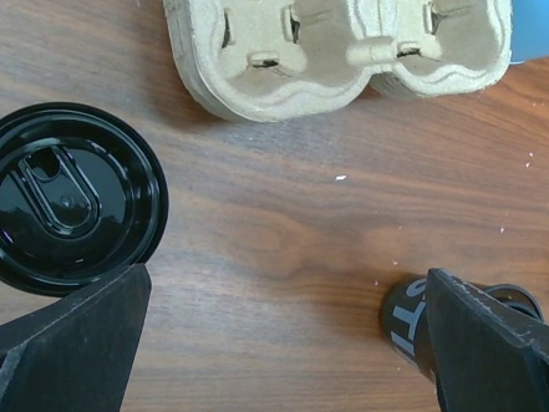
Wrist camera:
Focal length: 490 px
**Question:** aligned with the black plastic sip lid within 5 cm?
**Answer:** No.

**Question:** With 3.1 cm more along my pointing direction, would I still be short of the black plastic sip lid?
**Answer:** Yes.

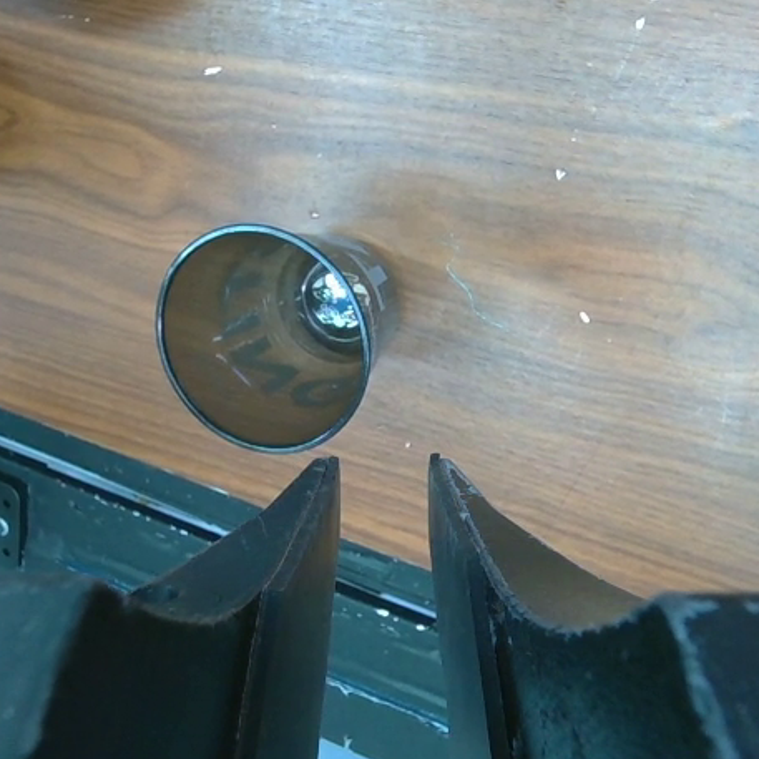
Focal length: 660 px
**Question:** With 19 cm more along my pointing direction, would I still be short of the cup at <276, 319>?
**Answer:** No.

